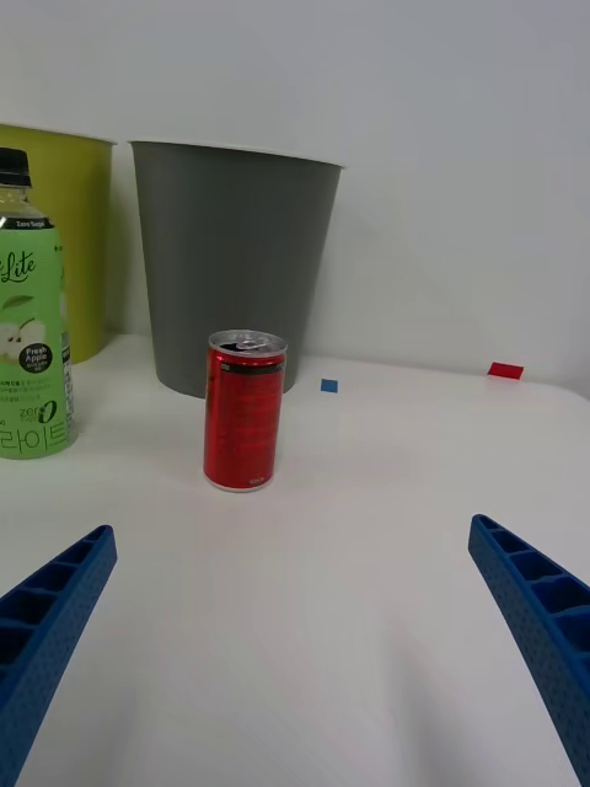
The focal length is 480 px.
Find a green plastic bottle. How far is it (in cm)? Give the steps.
Location: (30, 328)
Edge pixels: (37, 209), (37, 458)
Span in the image = 458 - 209 = 249 px
Real span: about 17.3 cm
Distance from the camera = focal length * real span / span in the image = 480 * 17.3 / 249 = 33.3 cm
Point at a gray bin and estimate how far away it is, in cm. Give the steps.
Location: (232, 272)
Edge pixels: (145, 266), (315, 283)
Span in the image = sqrt((315 - 145)^2 + (283 - 266)^2) = 171 px
Real span: about 16.5 cm
Distance from the camera = focal length * real span / span in the image = 480 * 16.5 / 171 = 46.3 cm
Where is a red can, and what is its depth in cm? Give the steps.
Location: (243, 408)
Edge pixels: (235, 491), (249, 330)
Span in the image = sqrt((249 - 235)^2 + (491 - 330)^2) = 162 px
Real span: about 11.4 cm
Distance from the camera = focal length * real span / span in the image = 480 * 11.4 / 162 = 33.8 cm
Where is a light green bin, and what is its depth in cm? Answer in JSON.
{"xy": [73, 235], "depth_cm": 47.4}
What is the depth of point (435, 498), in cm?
36.6
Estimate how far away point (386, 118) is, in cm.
53.7
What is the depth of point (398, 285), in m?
0.61
